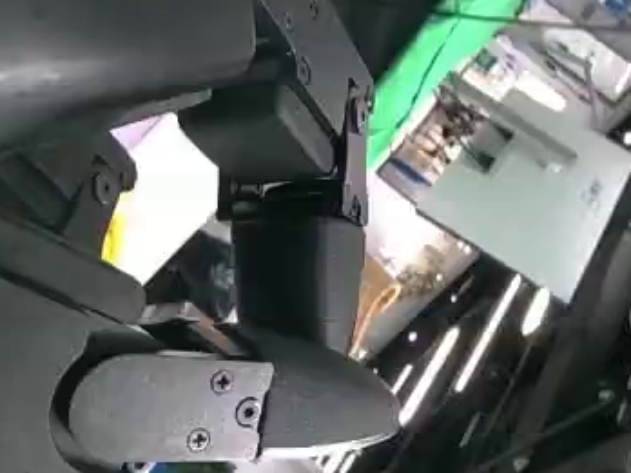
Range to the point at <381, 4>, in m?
0.921 metres.
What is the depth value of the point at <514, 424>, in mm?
4210 millimetres.
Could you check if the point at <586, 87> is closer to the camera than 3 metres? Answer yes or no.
No.
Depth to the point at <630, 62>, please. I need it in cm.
557.3 centimetres.
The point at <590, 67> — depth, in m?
5.460 metres.
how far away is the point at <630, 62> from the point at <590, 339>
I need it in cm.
254.0 centimetres.
